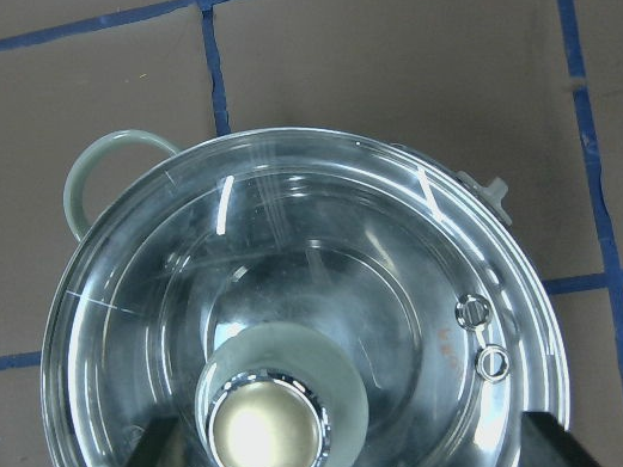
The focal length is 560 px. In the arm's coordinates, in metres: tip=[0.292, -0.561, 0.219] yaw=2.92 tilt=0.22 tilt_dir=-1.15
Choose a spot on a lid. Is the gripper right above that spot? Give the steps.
Lid: at (339, 234)
Where the gripper would land: (356, 380)
Error right in the image ≈ -0.013 m
Error up in the image ≈ 0.063 m
Image right, in the arm's axes = (cos(yaw), sin(yaw)) = (cos(2.92), sin(2.92)) = (-0.976, 0.220)
Image up, in the arm's axes = (-sin(yaw), cos(yaw)) = (-0.220, -0.976)
Move = error right × image right + error up × image up = -0.013 × (-0.976, 0.220) + 0.063 × (-0.220, -0.976) = (-0.001, -0.064) m
Goal = tip + move = (0.292, -0.561) + (-0.001, -0.064) = (0.291, -0.625) m
Length of the move = √((-0.001)² + (-0.064)²) = 0.064 m
Lined up (within 0.02 m)? 0.064 ≥ 0.02, so no
